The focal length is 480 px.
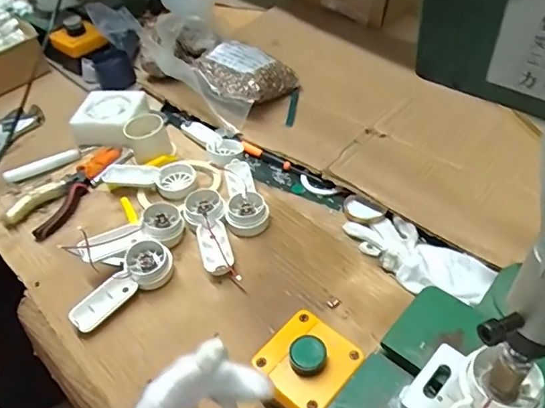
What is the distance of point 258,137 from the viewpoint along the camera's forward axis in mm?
653

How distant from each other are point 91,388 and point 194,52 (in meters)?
0.514

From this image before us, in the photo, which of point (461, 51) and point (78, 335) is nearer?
point (461, 51)

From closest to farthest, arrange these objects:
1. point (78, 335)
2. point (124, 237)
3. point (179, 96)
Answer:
point (78, 335) < point (124, 237) < point (179, 96)

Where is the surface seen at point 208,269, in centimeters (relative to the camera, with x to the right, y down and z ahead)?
(-6.6, 6.7, 49.7)

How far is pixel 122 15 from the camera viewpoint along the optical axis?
840 millimetres

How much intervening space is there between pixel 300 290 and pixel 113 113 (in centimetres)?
36.8

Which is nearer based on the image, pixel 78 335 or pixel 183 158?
pixel 78 335

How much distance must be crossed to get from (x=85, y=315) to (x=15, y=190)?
0.717 ft

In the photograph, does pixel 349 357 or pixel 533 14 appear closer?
pixel 533 14

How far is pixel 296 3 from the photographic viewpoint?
3.147 ft

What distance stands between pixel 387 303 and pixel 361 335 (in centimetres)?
4.5

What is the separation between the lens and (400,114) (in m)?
0.667

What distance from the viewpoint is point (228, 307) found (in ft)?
1.567

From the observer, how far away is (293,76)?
2.349 feet

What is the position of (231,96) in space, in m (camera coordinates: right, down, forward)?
(-0.055, -0.143, 0.644)

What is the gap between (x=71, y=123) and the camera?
24.38 inches

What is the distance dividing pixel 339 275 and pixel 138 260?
0.683 ft

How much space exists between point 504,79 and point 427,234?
1.329 feet

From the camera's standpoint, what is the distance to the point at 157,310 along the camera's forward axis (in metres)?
0.492

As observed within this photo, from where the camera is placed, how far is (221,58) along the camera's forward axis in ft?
2.293

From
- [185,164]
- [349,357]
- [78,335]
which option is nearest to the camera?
[349,357]

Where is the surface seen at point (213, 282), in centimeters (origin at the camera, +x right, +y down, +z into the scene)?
(-6.1, 8.1, 49.9)
